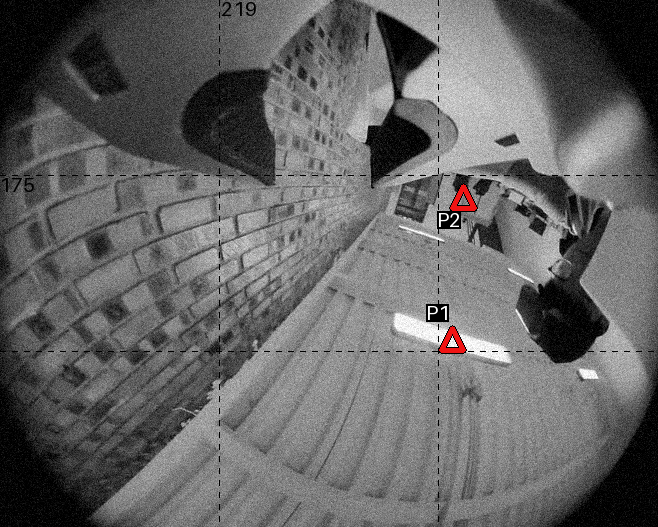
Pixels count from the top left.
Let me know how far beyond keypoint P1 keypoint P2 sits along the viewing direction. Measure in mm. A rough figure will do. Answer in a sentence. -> That's about 2989 millimeters.
